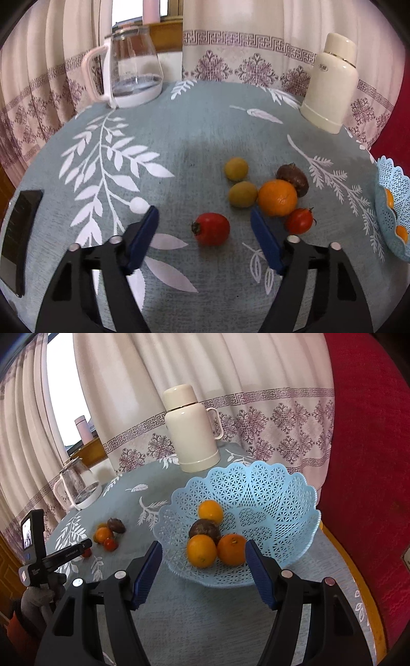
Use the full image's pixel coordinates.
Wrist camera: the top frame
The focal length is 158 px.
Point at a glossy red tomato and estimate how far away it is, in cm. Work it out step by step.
Position in the image: (211, 231)
Endpoints: (191, 229), (230, 229)
Size in the image = 230 - 191 = 39 px
Physical size: about 3.0 cm
Depth = focal length * physical size / size in the image = 158 * 3.0 / 39 = 12.2 cm
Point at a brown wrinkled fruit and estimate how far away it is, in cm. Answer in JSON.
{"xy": [292, 179], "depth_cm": 13.8}
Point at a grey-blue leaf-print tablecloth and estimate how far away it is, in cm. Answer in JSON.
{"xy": [179, 143], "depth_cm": 21.6}
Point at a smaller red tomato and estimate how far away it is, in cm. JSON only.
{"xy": [299, 221], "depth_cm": 11.6}
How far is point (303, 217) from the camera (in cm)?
11.6
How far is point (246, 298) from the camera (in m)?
0.09
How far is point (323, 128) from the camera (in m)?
0.28
